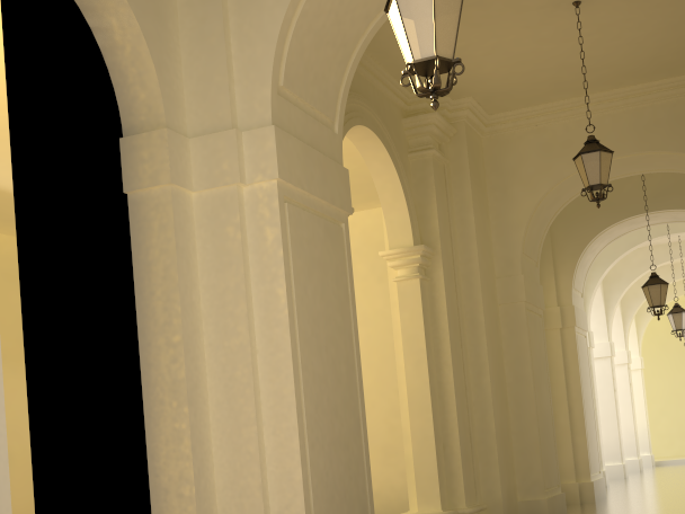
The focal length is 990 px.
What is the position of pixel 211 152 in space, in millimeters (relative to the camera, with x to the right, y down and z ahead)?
(-1023, -802, 8037)

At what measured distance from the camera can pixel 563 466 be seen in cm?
1922

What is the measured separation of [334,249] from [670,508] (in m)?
9.86

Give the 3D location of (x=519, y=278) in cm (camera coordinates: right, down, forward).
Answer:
(283, 35, 1566)

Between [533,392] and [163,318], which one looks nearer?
[163,318]

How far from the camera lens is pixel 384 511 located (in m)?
20.7

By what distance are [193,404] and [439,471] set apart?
6869mm

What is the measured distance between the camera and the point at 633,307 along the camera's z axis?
31782mm

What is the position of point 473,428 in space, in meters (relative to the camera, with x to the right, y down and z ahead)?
(1.96, 2.56, 14.50)

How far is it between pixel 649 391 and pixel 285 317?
35.2m

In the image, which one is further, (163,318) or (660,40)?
(660,40)

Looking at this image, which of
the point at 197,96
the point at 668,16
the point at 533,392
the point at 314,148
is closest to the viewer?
the point at 197,96

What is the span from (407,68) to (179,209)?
2796 mm

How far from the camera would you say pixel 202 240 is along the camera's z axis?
799cm

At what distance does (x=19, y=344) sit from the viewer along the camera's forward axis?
2135 centimetres

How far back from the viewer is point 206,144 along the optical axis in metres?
8.06

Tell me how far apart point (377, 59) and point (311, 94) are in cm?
509

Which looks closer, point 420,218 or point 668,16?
point 668,16

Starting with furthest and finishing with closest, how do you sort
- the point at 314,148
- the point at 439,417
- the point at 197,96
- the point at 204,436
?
the point at 439,417 → the point at 314,148 → the point at 197,96 → the point at 204,436

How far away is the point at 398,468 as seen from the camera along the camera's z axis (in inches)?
815

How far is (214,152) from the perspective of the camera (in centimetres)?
802

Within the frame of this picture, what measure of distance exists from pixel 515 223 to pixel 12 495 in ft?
38.7

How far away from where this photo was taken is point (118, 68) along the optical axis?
8016 mm
